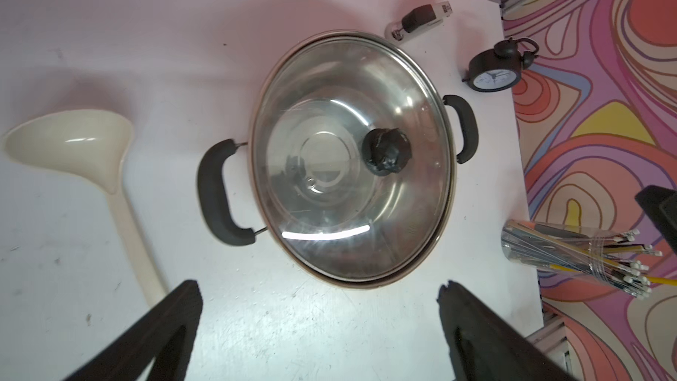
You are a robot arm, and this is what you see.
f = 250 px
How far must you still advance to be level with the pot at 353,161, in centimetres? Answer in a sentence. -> The gripper's remaining advance to be level with the pot at 353,161 is 28.8 centimetres.
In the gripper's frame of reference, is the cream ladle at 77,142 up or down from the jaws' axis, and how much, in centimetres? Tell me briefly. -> It's 2.1 centimetres down in the gripper's frame.
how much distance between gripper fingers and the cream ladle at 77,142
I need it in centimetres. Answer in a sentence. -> Distance from the claw tips to the cream ladle at 77,142 is estimated at 31.6 centimetres.
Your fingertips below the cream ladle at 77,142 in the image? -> Yes.
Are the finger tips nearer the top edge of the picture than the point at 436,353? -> Yes.
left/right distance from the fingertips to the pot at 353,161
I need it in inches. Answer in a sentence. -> Lining my fingers up with the pot at 353,161 takes a sideways move of 2.0 inches to the right.
